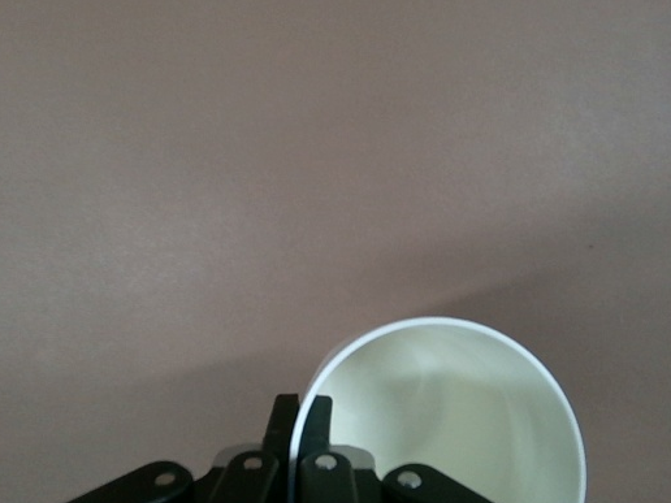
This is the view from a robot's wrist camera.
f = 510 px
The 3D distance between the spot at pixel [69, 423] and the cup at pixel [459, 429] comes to 238 mm.
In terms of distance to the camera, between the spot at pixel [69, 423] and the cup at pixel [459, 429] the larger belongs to the spot at pixel [69, 423].
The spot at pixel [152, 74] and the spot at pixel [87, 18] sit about 53 mm from each other.
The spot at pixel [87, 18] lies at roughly 305 mm from the camera.
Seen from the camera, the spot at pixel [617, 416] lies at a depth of 307 mm.
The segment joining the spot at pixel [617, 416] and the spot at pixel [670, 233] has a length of 118 mm.
